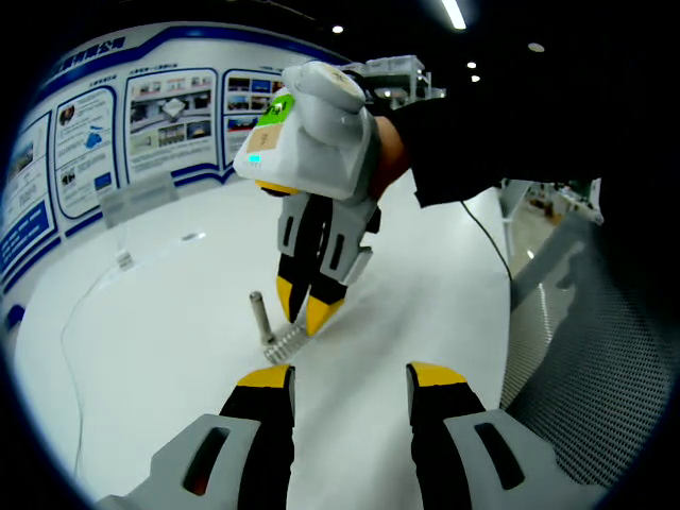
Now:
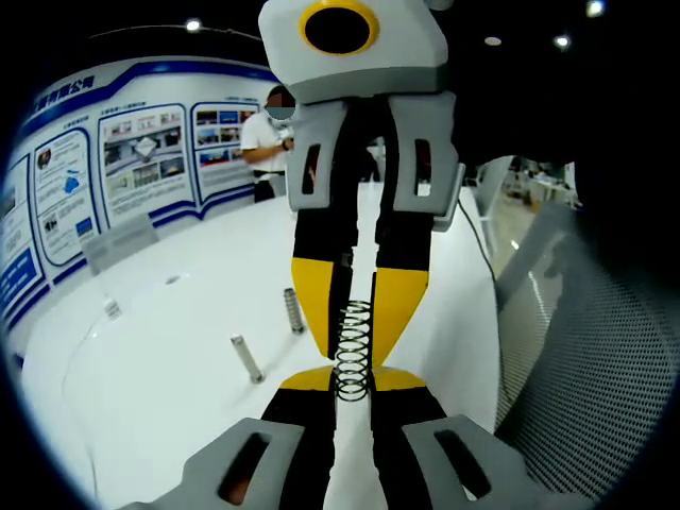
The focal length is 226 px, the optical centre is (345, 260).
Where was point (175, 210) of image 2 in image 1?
[198, 172]
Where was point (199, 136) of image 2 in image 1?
[229, 102]
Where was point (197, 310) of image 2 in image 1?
[212, 268]
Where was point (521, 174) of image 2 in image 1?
[546, 185]
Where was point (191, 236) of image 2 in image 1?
[212, 198]
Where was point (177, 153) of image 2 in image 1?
[206, 116]
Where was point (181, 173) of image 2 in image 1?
[207, 136]
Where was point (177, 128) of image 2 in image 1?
[208, 91]
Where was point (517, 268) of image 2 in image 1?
[535, 271]
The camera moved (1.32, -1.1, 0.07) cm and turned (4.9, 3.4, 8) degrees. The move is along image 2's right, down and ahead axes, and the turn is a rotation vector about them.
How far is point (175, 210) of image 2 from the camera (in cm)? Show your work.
Match in image 1: (198, 172)
Lens distortion: too large to triangulate
Depth by eye ~ 165.1 cm
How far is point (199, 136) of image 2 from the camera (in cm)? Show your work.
Match in image 1: (229, 102)
Lens distortion: too large to triangulate
Depth by eye ~ 163.9 cm
